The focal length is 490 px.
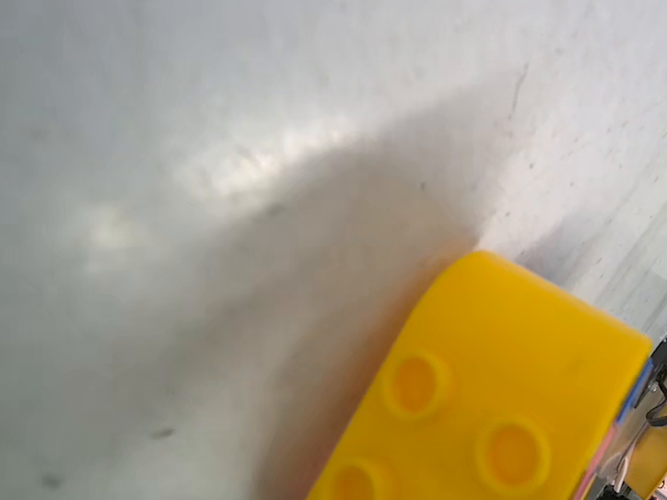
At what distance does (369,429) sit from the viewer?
2.71 inches

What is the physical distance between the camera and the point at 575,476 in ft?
0.178

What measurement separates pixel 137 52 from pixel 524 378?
0.053 metres

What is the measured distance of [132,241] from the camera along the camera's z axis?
4.5 centimetres

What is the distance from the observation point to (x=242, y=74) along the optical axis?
4.3cm

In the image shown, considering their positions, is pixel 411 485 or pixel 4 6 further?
pixel 411 485

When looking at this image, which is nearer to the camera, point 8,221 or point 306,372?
point 8,221

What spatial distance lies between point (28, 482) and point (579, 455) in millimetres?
57

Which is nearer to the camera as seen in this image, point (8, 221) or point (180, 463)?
point (8, 221)

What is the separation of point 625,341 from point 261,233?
48mm

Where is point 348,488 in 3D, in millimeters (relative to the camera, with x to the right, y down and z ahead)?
(2, 31, 67)

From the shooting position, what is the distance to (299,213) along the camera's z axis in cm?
5.4

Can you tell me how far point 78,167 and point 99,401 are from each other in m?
0.022

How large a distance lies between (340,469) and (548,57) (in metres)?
0.060

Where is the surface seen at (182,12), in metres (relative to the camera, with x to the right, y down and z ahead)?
(-0.010, -0.015, 0.039)

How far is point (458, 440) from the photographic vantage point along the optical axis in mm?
62

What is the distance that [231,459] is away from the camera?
0.068 m

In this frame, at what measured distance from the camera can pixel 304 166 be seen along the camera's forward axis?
0.051 metres

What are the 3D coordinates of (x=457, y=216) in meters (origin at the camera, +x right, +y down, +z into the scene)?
(0.019, -0.005, 0.073)

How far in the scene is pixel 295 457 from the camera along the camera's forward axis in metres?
0.078
